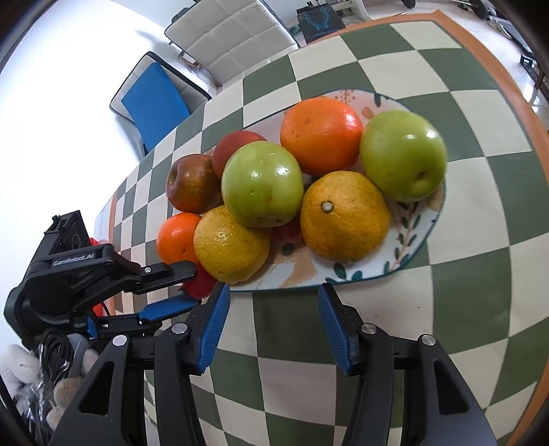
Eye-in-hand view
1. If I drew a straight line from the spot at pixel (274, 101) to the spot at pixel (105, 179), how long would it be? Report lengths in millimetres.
The estimated distance from the spot at pixel (105, 179) to the spot at pixel (274, 101) is 929mm.
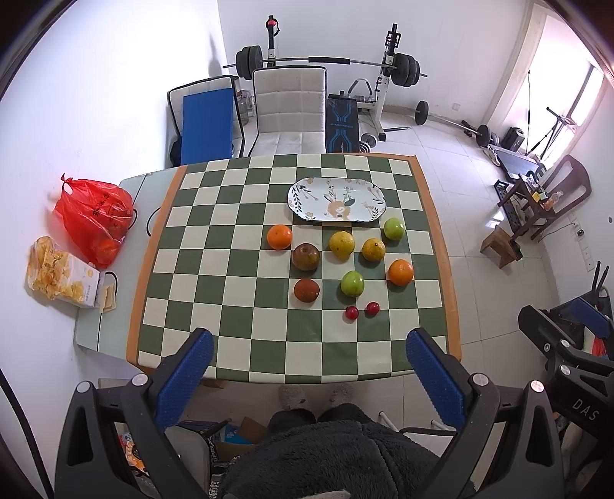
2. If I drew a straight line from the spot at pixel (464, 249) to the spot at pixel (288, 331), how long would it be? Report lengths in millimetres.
The estimated distance from the spot at pixel (288, 331) to the spot at pixel (464, 249) is 1470mm.
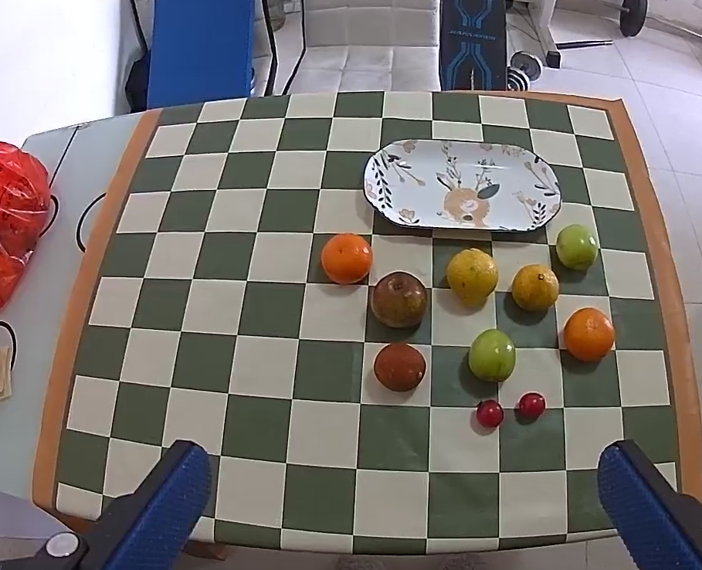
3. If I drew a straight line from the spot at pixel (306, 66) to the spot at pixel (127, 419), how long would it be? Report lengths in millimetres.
The estimated distance from the spot at pixel (127, 419) to the spot at pixel (306, 66) is 1069mm.
